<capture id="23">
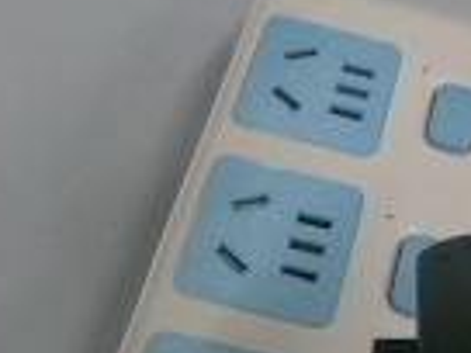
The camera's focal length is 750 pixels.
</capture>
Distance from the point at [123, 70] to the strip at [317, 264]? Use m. ~0.091 metres
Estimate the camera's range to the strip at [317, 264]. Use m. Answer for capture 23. ~0.161 metres
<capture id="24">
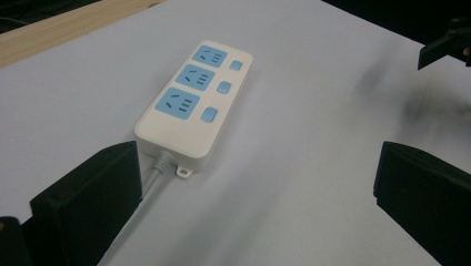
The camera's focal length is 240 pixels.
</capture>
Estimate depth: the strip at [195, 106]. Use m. ~0.241 metres
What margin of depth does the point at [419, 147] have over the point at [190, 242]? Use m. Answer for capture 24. ~0.100 metres
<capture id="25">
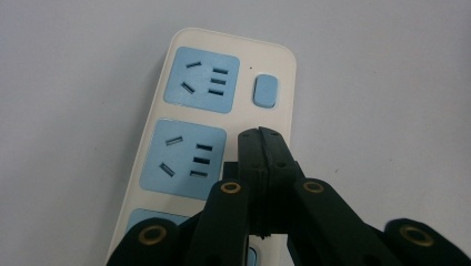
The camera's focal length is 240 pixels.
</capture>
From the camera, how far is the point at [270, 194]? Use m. ~0.078 metres
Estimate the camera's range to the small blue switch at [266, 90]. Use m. ~0.128 metres
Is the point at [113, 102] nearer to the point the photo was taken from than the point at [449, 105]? yes
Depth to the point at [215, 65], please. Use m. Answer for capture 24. ~0.280 metres
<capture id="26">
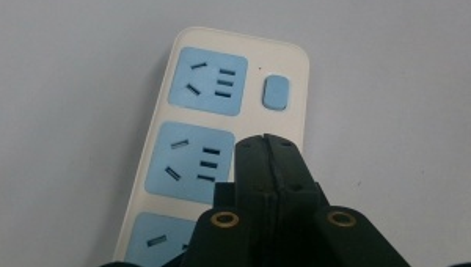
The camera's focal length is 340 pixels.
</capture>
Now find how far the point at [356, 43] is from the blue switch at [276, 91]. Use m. ~0.087 metres
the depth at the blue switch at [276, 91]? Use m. ~0.168 metres
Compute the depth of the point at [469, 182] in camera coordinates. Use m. ~0.190 metres
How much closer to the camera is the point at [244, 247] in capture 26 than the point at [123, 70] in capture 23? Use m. 0.160 metres
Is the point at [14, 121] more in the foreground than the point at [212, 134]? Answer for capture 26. no
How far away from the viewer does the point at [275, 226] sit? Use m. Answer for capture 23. ~0.165 metres
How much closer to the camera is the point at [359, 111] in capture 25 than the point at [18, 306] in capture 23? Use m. 0.027 metres
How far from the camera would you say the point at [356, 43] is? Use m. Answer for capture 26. ~0.220 metres
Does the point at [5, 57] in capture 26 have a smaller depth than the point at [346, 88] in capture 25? no
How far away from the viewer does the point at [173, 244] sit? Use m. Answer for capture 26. ~0.137 metres
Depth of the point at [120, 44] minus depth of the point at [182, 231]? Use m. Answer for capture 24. ~0.123 metres
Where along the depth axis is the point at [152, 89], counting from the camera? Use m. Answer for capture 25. ~0.152 metres
